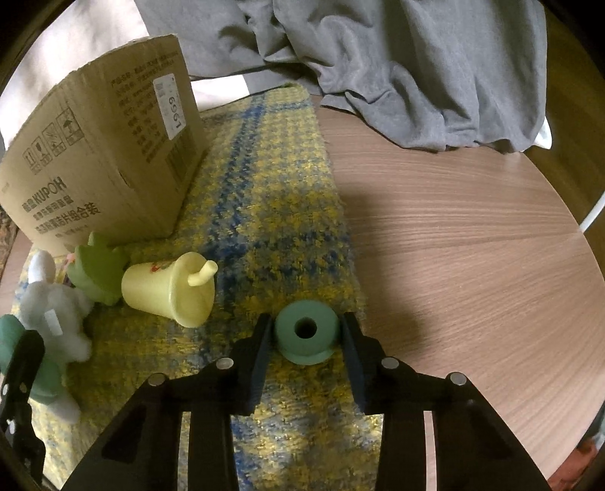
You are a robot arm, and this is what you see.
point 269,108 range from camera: 29.4 cm
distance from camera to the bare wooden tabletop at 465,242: 16.2 cm
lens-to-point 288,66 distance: 32.1 cm
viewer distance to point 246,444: 9.0 cm
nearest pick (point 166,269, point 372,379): point 372,379
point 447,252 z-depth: 15.7 cm
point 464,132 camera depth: 19.5 cm
